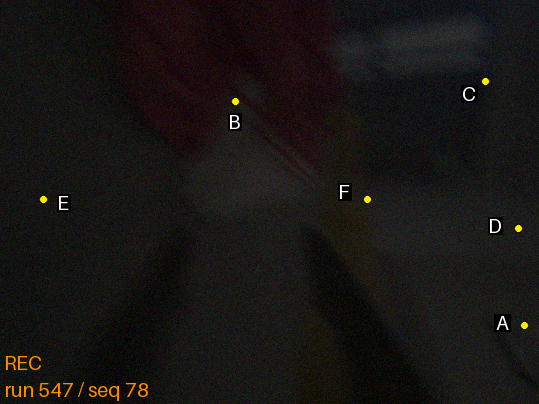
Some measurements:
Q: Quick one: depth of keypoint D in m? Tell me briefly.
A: Keypoint D appears at a camera distance of 2.21 m.
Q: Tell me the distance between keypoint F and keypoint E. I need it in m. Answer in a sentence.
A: The actual distance between keypoint F and keypoint E is close to 3.21 m.
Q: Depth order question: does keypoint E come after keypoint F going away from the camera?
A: No.
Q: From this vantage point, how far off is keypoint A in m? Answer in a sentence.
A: The camera sees keypoint A at a depth of 1.61 m.
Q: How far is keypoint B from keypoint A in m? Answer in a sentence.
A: Keypoint B and keypoint A sit about 2.24 m from each other.
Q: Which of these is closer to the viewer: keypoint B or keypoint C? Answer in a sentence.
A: When keypoint B and keypoint C are compared by distance to the camera, the closer is keypoint B.
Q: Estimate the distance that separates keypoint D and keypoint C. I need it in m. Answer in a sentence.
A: The estimated distance from keypoint C to keypoint D is 1.90 m.
